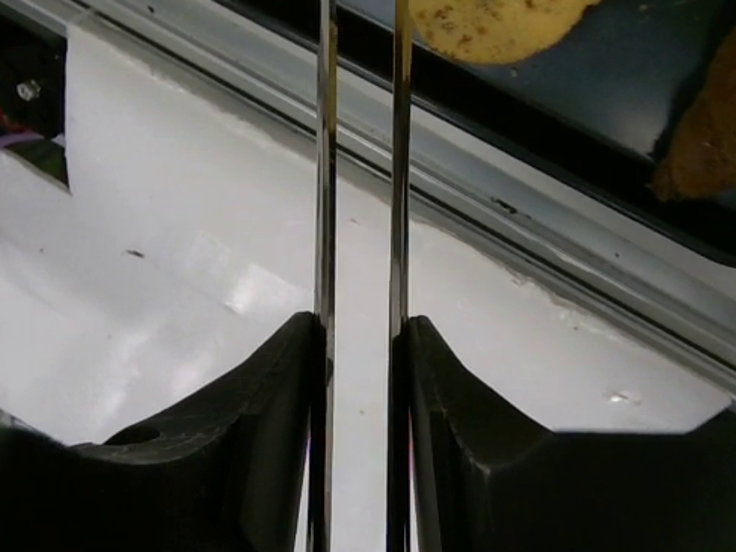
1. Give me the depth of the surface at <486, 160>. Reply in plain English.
Approximately 293 mm.
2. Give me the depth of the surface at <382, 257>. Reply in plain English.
Approximately 333 mm.
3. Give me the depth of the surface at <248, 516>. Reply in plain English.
Approximately 76 mm.
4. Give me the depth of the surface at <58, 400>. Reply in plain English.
Approximately 606 mm.
